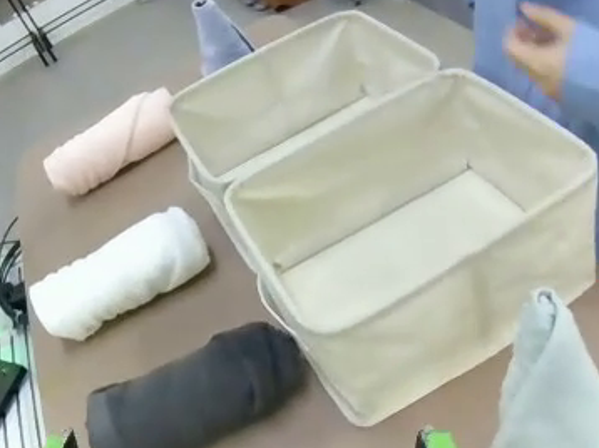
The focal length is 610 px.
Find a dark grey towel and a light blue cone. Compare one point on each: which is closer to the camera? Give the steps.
Dark grey towel: at (164, 415), depth ≈ 52.5 cm
Light blue cone: at (221, 42), depth ≈ 85.2 cm
Depths: 52.5 < 85.2
Answer: dark grey towel
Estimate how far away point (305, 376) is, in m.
0.574
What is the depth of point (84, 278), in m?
0.675
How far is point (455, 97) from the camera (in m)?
0.579
